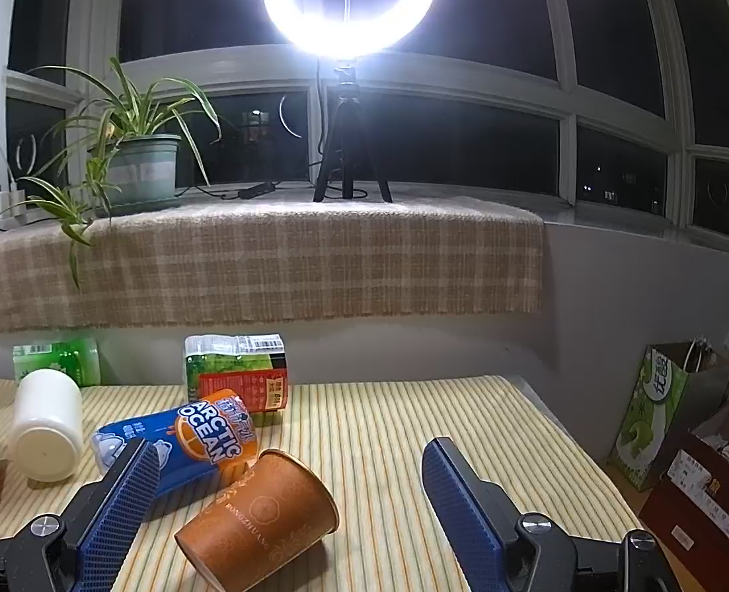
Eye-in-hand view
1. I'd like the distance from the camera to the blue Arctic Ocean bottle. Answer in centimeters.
25.1cm.
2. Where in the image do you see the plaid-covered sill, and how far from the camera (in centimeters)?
column 233, row 265, 43.7cm
